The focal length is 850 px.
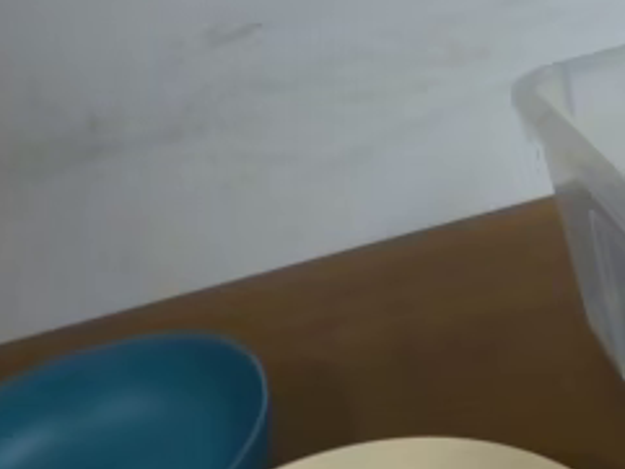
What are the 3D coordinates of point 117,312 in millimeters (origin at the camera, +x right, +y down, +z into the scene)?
(-141, 59, 646)

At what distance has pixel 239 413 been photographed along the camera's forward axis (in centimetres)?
42.6

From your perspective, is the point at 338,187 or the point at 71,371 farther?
the point at 338,187

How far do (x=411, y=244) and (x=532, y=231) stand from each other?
0.09 metres

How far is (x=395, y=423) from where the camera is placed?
0.42 meters

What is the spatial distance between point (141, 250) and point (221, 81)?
0.445 ft

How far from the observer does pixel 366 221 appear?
2.040 feet

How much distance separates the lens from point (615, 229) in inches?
10.36

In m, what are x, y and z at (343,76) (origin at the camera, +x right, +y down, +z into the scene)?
(0.023, -0.105, 0.582)

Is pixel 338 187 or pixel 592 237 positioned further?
pixel 338 187

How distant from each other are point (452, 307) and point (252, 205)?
0.579 ft

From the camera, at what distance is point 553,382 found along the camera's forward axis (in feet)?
1.35

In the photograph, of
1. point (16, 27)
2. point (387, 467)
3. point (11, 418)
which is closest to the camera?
point (387, 467)

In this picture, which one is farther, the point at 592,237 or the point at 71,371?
the point at 71,371

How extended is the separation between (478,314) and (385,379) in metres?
0.07

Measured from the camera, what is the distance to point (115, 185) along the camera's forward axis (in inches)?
23.99

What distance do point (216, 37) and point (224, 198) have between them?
0.11 metres

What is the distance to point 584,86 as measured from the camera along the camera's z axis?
407 mm

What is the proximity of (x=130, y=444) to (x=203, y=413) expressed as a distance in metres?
0.05

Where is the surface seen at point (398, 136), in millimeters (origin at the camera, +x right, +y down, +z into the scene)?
(61, -68, 598)

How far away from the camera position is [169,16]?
1.862ft

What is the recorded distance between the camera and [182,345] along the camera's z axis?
46.6 centimetres

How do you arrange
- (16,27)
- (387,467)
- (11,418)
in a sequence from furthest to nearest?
(16,27) → (11,418) → (387,467)
